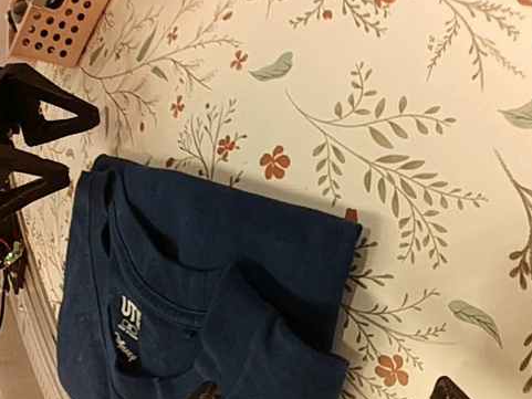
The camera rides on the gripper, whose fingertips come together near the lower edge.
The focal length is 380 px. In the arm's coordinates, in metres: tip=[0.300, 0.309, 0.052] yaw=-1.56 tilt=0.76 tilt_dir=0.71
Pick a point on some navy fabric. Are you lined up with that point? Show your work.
Navy fabric: pixel (199, 280)
Going straight down, the gripper lands at: (394, 352)
Gap right in the picture ~ -0.083 m
Gap up in the picture ~ 0.027 m
Picture right, in the arm's axes = (cos(yaw), sin(yaw)) = (cos(-1.56), sin(-1.56)) = (0.011, -1.000)
Picture up, in the arm's axes = (-sin(yaw), cos(yaw)) = (1.000, 0.011)
Move = gap right * picture right + gap up * picture up = -0.083 * (0.011, -1.000) + 0.027 * (1.000, 0.011) = (0.026, 0.083) m
New position = tip + move = (0.300, 0.309) + (0.026, 0.083) = (0.326, 0.392) m
Distance to move = sqrt(0.026**2 + 0.083**2) = 0.087 m
Lined up (within 0.02 m)? 0.087 >= 0.02, so no
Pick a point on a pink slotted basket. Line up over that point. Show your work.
Pink slotted basket: pixel (51, 35)
Going straight down, the gripper lands at: (394, 352)
Gap right in the picture ~ -0.323 m
Gap up in the picture ~ 0.255 m
Picture right, in the arm's axes = (cos(yaw), sin(yaw)) = (cos(-1.56), sin(-1.56)) = (0.011, -1.000)
Picture up, in the arm's axes = (-sin(yaw), cos(yaw)) = (1.000, 0.011)
Move = gap right * picture right + gap up * picture up = -0.323 * (0.011, -1.000) + 0.255 * (1.000, 0.011) = (0.251, 0.326) m
New position = tip + move = (0.300, 0.309) + (0.251, 0.326) = (0.551, 0.635) m
Distance to move = sqrt(0.251**2 + 0.326**2) = 0.411 m
Lined up already (within 0.02 m)? 0.411 >= 0.02, so no
